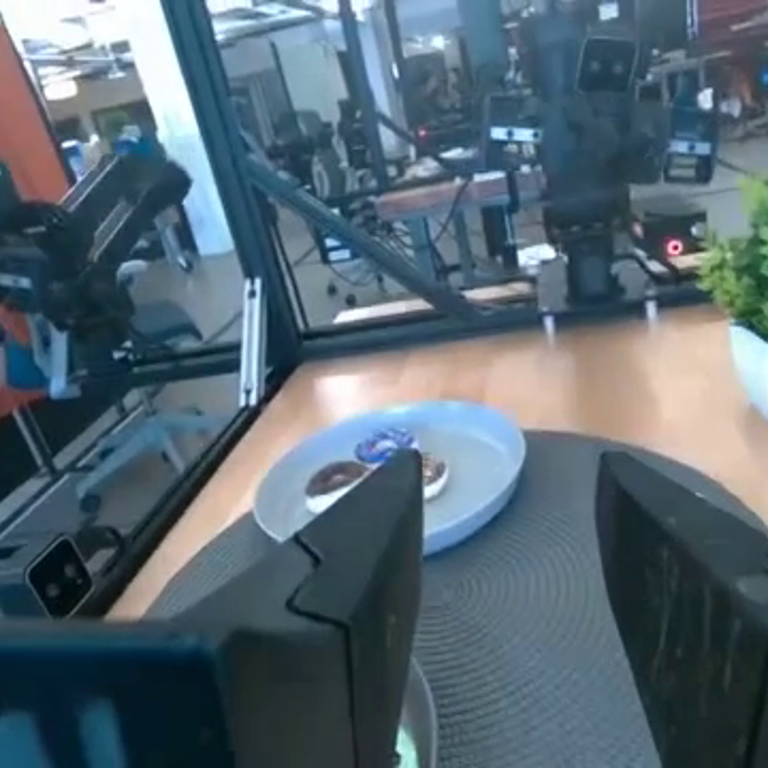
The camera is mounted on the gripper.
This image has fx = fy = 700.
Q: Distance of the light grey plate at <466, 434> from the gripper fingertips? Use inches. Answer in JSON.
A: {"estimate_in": 16.9}
